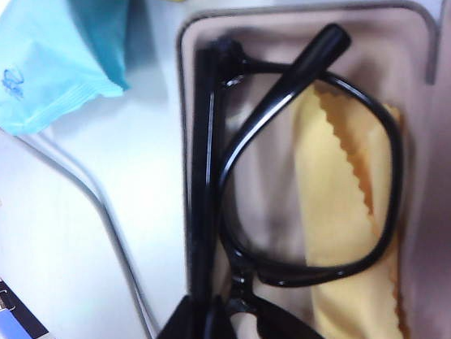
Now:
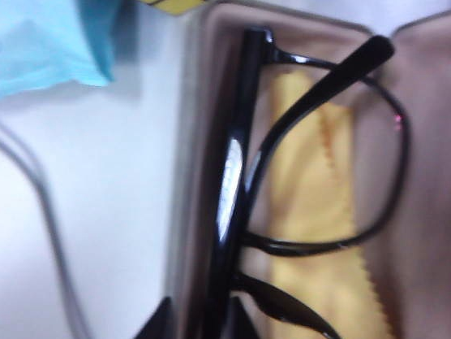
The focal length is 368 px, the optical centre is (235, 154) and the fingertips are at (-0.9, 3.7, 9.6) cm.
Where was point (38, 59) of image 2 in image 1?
[61, 80]
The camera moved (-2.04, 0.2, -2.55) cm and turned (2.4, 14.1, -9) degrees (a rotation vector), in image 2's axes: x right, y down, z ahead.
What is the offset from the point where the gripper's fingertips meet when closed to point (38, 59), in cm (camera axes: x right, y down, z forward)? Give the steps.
In image 1: (61, 80)
Lens distortion: small
Corrected for the turn = (61, 80) rotated by (-2.4, -14.1, 9) degrees = (-48, 47)
Shift in x = -48 - 38 = -86 px
Pixels from centre = -48 - 235 = -283 px
Depth = (focal length × move right - pixels from centre × move ahead) / shift = (368 × (-2.04) - (-283) × (-2.55)) / (-86) = (-750.72 - 721.65) / (-86) = -1472.37 / (-86) = 17.1 cm
Right of the camera = (x - centre x) × depth / focal length = (38 - 235) × 17.1 / 368 = -9.2 cm
Down from the camera = (y - centre y) × depth / focal length = (59 - 154) × 17.1 / 368 = -4.4 cm
Offset = (right, down, depth) - fingertips = (-9.2, -4.4, 17.1) - (-0.9, 3.7, 9.6) = (-8.3, -8.1, 7.5) cm
Between the fingers? no
